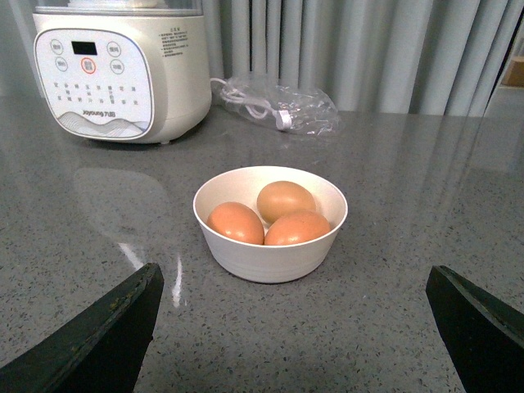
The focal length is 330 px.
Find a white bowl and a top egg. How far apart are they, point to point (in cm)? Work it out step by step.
White bowl: at (260, 264), depth ≈ 21.8 cm
Top egg: at (281, 198), depth ≈ 27.1 cm
Difference across the image ≈ 4.7 cm
Depth difference = 27.1 − 21.8 = 5.3 cm
Total distance = √(difference across the image² + depth difference²) = √(4.7² + 5.3²) = 7.1 cm
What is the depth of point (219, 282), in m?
0.240
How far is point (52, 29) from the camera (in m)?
0.370
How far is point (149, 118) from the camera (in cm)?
41.0
